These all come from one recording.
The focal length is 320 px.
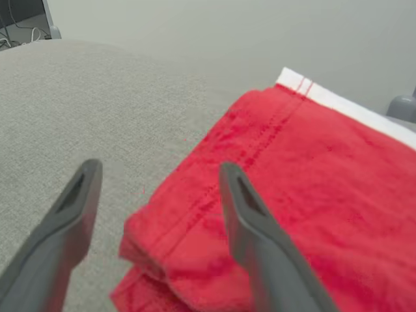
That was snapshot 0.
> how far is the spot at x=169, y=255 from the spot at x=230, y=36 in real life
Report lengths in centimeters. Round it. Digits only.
67
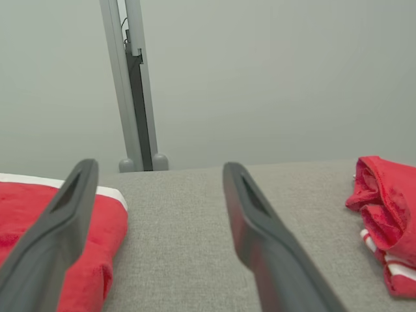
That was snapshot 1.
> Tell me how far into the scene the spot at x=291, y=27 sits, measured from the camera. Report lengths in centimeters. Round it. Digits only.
72
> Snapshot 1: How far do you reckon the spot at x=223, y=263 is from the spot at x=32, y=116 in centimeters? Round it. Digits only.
68
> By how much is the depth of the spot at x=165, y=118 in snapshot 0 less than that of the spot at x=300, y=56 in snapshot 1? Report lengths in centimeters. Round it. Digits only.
47
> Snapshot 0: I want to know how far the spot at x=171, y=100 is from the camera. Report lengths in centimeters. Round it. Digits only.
31
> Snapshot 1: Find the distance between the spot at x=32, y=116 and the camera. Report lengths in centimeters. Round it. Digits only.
74
